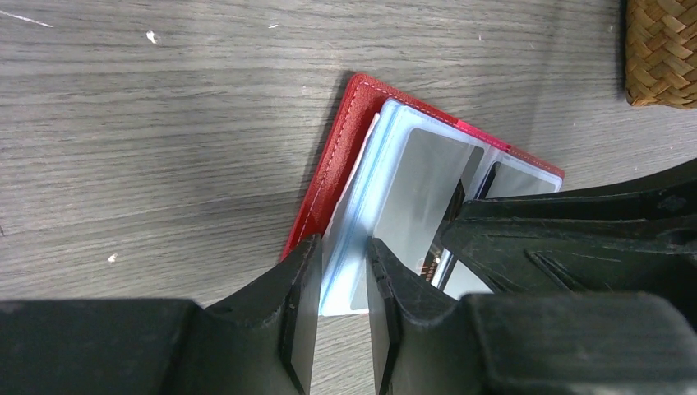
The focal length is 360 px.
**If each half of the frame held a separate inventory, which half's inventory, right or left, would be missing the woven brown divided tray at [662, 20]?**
left

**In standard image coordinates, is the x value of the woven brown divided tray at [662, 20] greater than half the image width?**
yes

